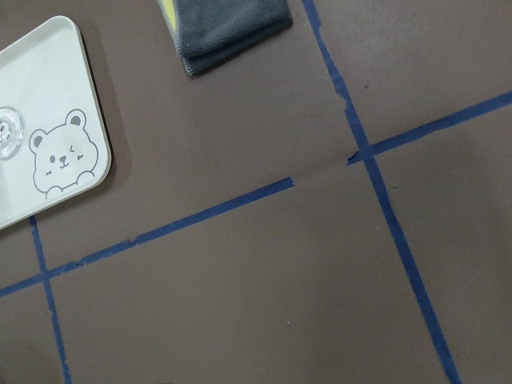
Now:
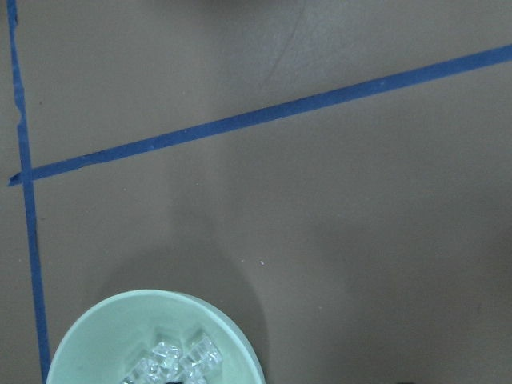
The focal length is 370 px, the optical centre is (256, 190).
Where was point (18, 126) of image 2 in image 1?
[346, 111]
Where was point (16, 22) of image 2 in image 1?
[318, 23]
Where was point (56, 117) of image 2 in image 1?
[385, 95]
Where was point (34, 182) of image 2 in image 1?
[375, 156]
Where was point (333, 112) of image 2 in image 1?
out of view
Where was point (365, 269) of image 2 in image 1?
out of view
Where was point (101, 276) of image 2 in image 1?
[473, 227]
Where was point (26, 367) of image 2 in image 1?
[408, 323]
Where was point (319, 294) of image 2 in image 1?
out of view
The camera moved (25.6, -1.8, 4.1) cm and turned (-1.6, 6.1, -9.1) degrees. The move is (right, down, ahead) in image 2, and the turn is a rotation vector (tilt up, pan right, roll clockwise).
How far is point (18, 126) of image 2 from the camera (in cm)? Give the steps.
Same point in image 1: (346, 111)
Lens distortion: small
Without the rotation = (346, 111) rotated by (1.6, -6.1, 9.1) degrees = (318, 114)
Shift in x = 318 - 18 = 300 px
Pixels from centre = 318 - 256 = 62 px
Depth = (focal length * move right - pixels from centre * move ahead) / shift = (370 * 25.6 - 62 * 4.1) / 300 = (9472 - 254.2) / 300 = 9217.8 / 300 = 30.7 cm
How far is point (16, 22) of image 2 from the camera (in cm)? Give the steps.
Same point in image 1: (318, 23)
Lens distortion: small
Without the rotation = (318, 23) rotated by (1.6, -6.1, 9.1) degrees = (305, 22)
Shift in x = 305 - 16 = 289 px
Pixels from centre = 305 - 256 = 49 px
Depth = (focal length * move right - pixels from centre * move ahead) / shift = (370 * 25.6 - 49 * 4.1) / 289 = (9472 - 200.9) / 289 = 9271.1 / 289 = 32.1 cm
